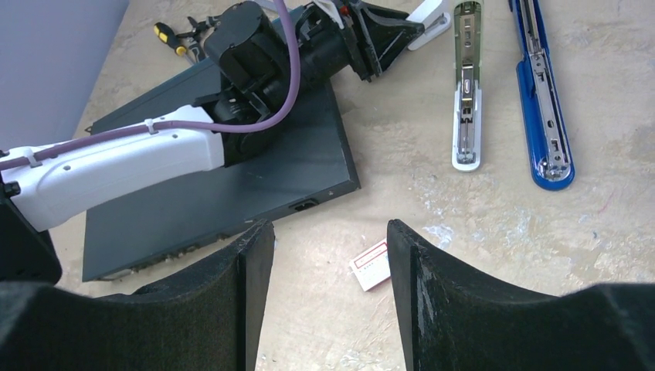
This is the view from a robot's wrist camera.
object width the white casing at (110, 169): 2 in
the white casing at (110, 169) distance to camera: 12 in
